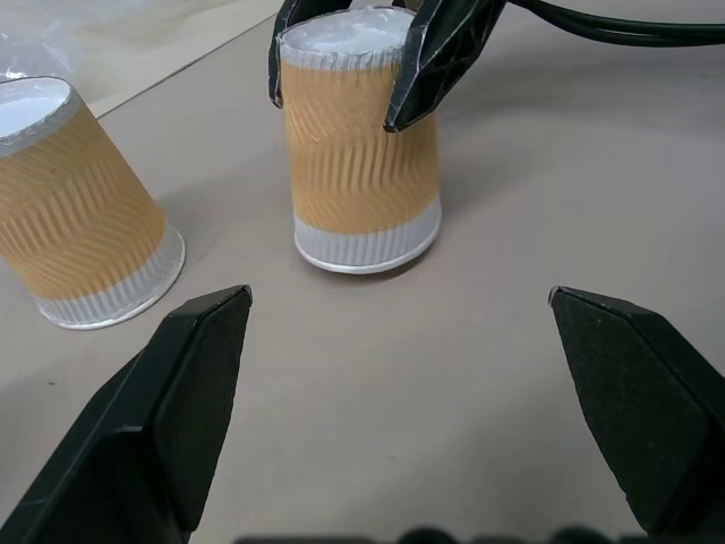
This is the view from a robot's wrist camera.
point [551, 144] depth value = 9.4 inches.
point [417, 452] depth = 5.5 inches.
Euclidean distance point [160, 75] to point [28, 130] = 9.2 inches.
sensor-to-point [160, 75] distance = 13.9 inches.
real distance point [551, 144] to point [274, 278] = 6.4 inches.
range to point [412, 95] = 5.4 inches.
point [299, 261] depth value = 8.1 inches.
